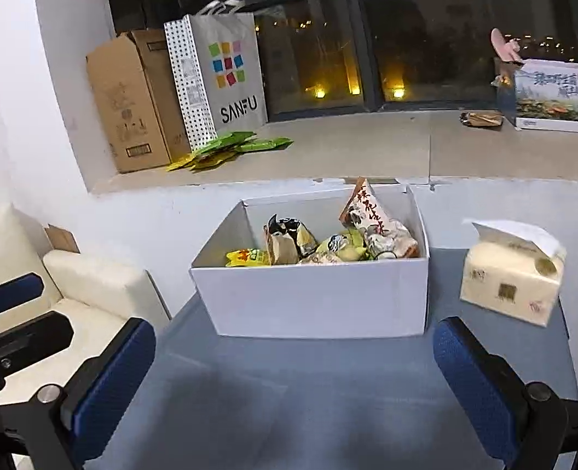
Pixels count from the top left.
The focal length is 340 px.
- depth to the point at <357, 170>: 0.564 m
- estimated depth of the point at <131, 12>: 0.937 m
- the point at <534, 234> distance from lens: 0.306 m
